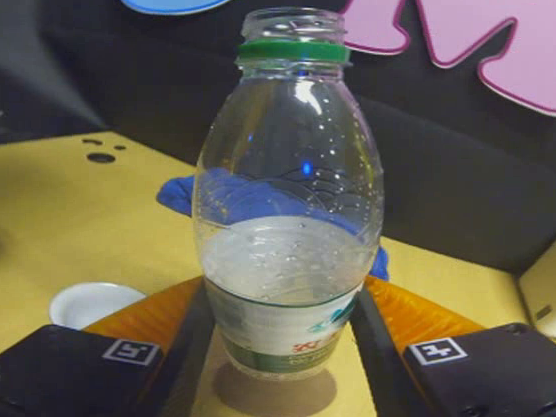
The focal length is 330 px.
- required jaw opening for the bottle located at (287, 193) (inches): 2.4
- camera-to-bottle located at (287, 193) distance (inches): 3.6
